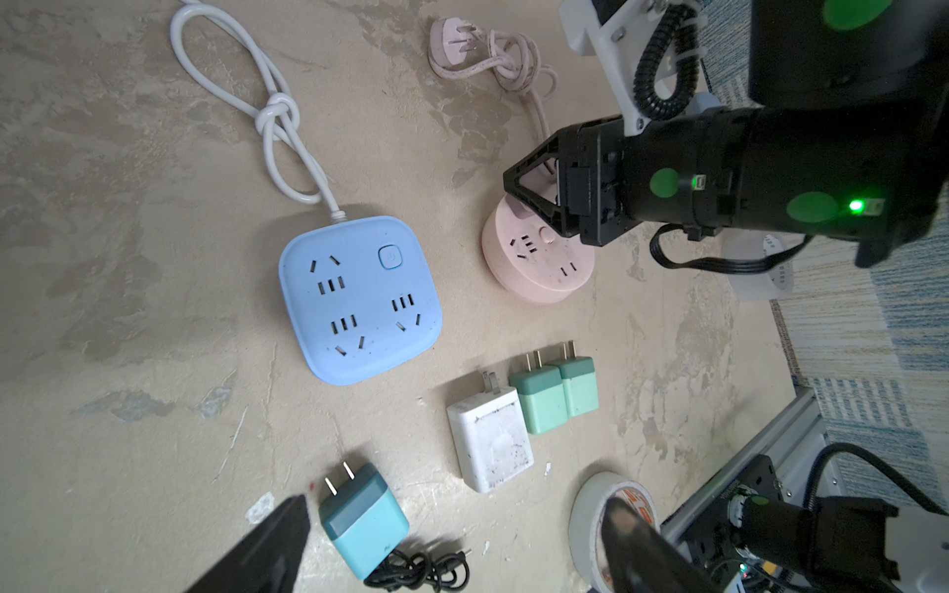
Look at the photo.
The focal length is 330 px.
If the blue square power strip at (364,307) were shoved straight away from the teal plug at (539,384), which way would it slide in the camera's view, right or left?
left

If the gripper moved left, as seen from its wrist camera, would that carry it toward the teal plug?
no

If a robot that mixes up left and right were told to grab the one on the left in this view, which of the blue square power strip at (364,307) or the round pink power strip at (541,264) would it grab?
the round pink power strip

